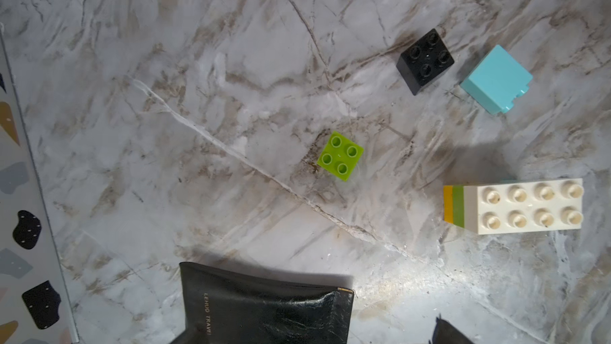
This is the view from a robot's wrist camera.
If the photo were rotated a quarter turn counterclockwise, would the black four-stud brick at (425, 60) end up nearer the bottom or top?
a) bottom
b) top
b)
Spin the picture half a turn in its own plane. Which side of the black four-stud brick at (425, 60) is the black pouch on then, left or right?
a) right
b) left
a)
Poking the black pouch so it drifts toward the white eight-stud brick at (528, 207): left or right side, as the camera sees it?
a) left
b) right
a)
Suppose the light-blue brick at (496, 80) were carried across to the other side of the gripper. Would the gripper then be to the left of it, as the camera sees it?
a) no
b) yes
a)
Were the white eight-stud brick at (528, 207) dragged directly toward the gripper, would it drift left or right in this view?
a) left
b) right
a)
